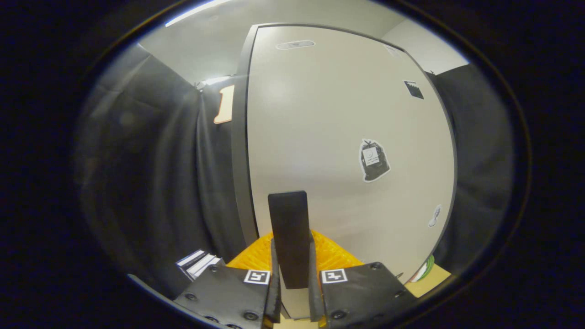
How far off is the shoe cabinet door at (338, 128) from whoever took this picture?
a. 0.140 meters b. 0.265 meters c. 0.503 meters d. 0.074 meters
a

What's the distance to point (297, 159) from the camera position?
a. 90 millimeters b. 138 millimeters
b

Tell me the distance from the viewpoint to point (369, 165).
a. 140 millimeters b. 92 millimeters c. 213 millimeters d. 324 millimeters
a

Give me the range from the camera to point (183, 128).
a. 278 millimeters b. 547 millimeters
b

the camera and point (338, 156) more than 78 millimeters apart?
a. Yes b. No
a

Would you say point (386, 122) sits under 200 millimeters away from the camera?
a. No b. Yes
b

